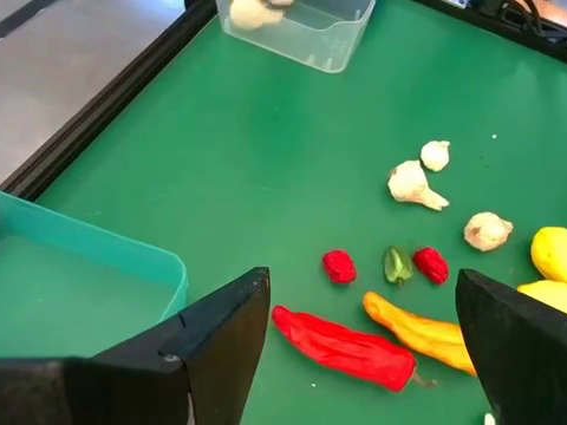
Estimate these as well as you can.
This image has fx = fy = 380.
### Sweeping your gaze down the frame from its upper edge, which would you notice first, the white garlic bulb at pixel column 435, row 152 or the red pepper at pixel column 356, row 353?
the white garlic bulb

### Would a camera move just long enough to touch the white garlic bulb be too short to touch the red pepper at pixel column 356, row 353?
no

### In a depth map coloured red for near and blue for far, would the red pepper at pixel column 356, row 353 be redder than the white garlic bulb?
yes

